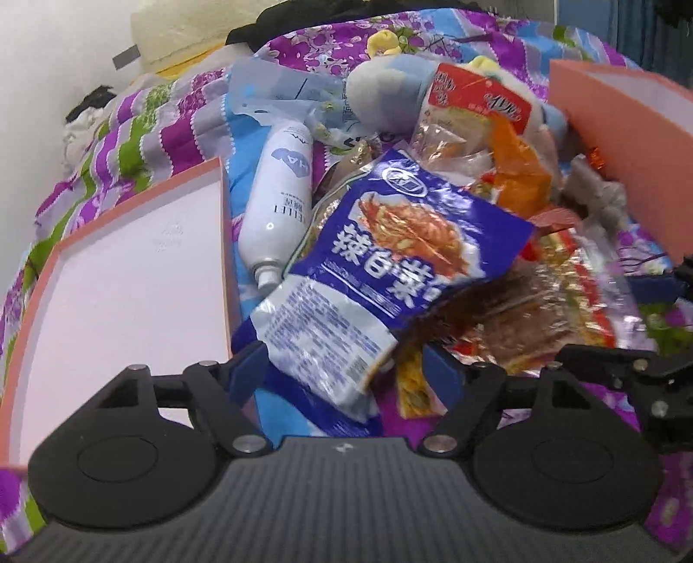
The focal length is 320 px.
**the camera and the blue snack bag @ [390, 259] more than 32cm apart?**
no

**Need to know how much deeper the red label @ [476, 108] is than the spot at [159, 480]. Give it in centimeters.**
Around 21.1cm, I think.

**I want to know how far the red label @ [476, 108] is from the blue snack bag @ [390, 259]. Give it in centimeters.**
Somewhere around 18.4cm.

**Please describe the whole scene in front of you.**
A colourful striped and patterned cloth is covered with a heap of shiny packets, including a blue one with Chinese characters, next to a white bottle. A pink-rimmed tray with a white, empty-looking interior is on the left, and part of a pink box is on the right. Soft toys sit behind the heap, and my black gripper is in the foreground.

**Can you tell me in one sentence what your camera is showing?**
My black gripper is in front of a pile of packets, a bottle and soft toys on a patterned cloth, with pink-edged containers on either side.

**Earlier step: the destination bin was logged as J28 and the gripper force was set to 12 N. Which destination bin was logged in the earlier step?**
The destination bin was logged as J28.

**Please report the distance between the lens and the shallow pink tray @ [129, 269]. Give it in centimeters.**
The depth is 30.9cm.

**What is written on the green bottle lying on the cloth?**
The bottle lying on the cloth is white, not green, and I can't read all of its lettering.

